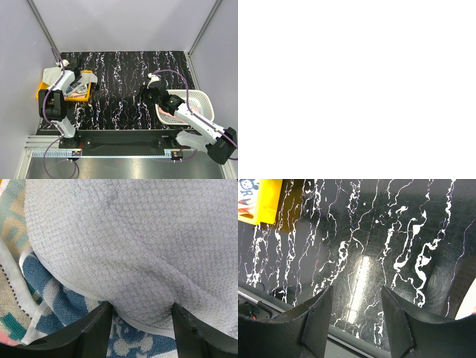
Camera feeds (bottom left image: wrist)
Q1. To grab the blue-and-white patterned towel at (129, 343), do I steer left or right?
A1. Left

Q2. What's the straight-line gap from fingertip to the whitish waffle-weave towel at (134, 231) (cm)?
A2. 5.7cm

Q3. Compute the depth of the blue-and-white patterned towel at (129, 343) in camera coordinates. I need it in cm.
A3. 15.9cm

